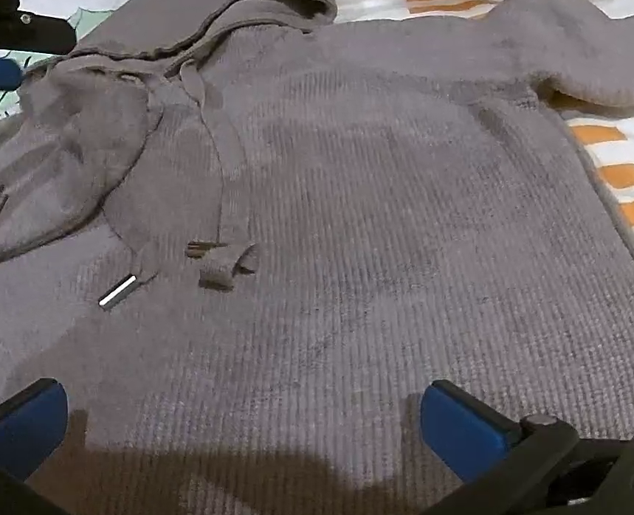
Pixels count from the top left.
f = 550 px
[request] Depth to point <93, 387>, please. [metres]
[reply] approx. 0.183 m
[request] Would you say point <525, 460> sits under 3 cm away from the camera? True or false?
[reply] false
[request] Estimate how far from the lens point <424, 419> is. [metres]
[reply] approx. 0.130 m
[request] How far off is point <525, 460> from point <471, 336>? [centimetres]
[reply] approx. 9.4 cm
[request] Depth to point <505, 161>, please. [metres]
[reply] approx. 0.227 m
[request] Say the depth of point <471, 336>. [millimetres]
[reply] approx. 171 mm
